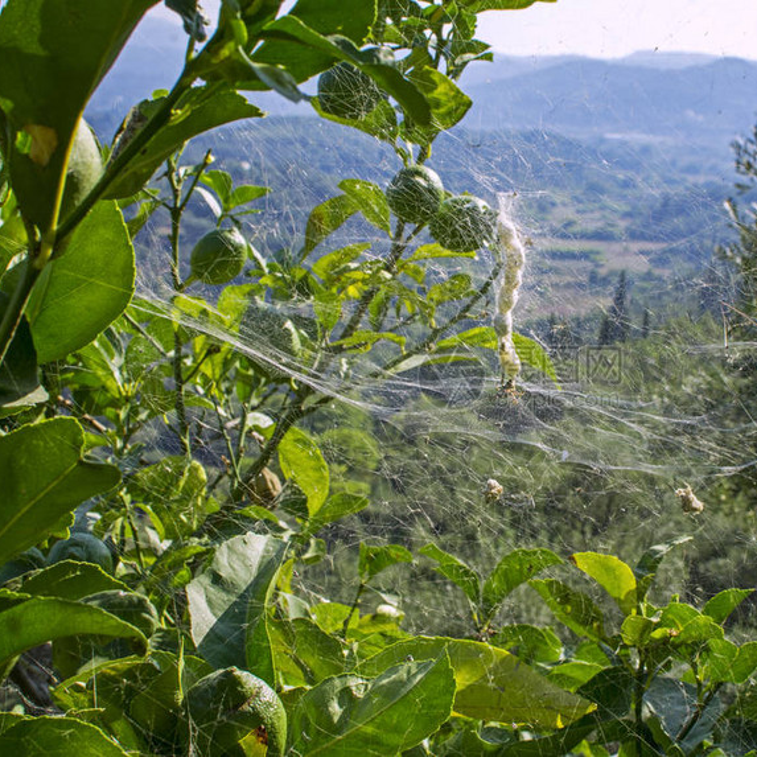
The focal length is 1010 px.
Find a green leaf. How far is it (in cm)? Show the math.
Position in the image: (490, 682)
Opposite edges: (387, 648), (585, 714)
Apparent span = sqrt((585 - 387)^2 + (714 - 648)^2) = 209 px
True span ≈ 11.9 cm
Distance from the camera = focal length * true span / apparent span = 1010 * 11.9 / 209 = 57.5 cm
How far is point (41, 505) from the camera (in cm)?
41.0
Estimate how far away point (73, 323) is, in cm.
44.8
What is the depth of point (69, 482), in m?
0.410
